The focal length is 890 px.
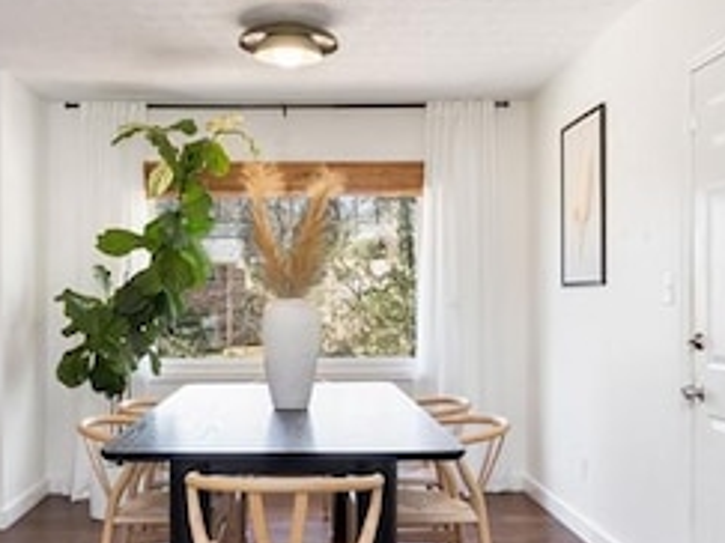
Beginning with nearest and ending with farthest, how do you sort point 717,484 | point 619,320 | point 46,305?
point 717,484
point 619,320
point 46,305

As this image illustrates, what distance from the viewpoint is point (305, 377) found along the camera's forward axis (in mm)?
3412

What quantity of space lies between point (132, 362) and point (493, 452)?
238 centimetres

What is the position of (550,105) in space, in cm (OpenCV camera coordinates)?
(110, -98, 542)

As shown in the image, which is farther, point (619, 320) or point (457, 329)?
point (457, 329)

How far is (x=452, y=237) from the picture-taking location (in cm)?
575

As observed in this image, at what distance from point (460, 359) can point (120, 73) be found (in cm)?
271

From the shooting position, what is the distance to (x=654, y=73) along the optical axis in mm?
3809

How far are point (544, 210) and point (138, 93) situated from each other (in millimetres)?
2600

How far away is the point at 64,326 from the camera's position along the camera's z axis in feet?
17.9

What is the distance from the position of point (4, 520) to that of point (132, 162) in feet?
7.52

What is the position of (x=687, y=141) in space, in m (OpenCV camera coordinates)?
(1.23, -0.49, 3.50)

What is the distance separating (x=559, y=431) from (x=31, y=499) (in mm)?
3170

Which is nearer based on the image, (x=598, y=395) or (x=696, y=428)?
(x=696, y=428)

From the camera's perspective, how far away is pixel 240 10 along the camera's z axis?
3948 mm

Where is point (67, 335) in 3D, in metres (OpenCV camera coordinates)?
(-1.73, 0.38, 5.04)

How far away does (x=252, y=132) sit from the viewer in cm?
577

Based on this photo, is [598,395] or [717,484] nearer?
[717,484]

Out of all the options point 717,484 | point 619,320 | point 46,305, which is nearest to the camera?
point 717,484

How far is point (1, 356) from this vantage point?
4861 mm

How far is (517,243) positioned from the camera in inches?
231

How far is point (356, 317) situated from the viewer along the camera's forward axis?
5.91 metres

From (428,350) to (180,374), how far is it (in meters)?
1.64
